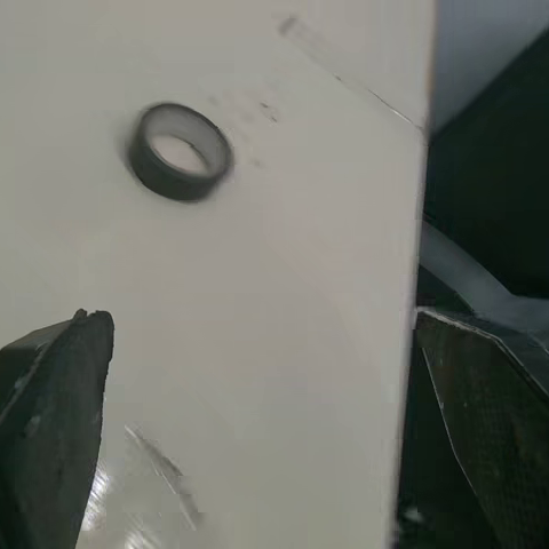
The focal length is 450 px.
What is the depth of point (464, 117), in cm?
77.1
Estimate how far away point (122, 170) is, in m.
0.22
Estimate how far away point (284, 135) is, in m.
0.30
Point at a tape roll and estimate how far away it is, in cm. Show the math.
Location: (174, 120)
Edge pixels: (135, 131), (224, 176)
Size in pixels = √((224 - 135)² + (176 - 131)²) = 100 px
Physical size ≈ 4.8 cm
Distance = focal length × physical size / size in pixels = 450 × 4.8 / 100 = 21.6 cm
